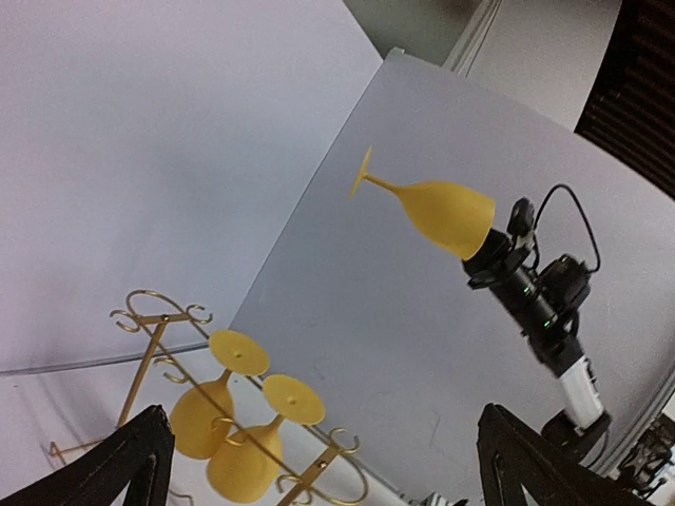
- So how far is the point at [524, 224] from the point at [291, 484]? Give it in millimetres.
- 643 mm
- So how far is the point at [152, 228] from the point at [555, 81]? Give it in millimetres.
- 1513 mm
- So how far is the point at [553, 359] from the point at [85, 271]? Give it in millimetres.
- 753 mm
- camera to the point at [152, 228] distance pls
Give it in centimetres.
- 61.6 cm
